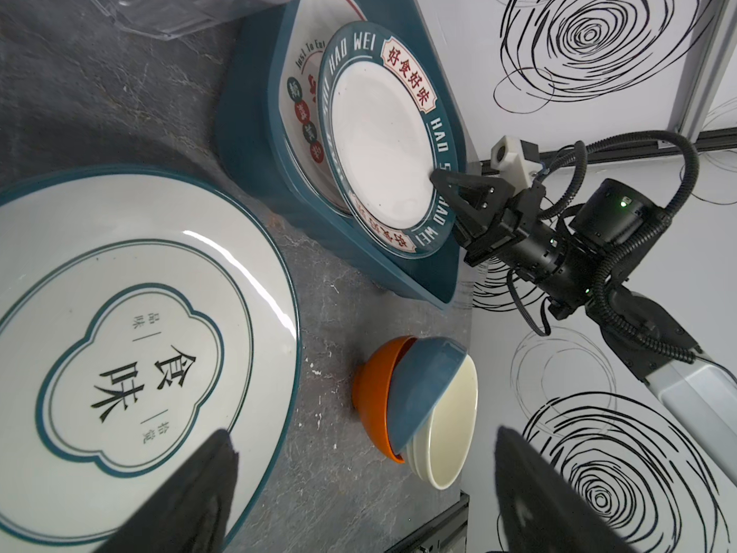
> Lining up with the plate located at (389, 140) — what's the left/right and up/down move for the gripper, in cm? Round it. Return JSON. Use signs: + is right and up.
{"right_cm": 3, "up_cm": 2}
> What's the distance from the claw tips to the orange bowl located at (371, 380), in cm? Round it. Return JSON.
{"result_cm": 26}
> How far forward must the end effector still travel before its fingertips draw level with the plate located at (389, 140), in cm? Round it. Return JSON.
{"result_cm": 28}
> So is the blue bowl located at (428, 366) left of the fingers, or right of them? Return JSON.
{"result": "right"}
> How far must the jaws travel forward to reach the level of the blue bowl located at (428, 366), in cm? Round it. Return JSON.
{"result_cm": 17}
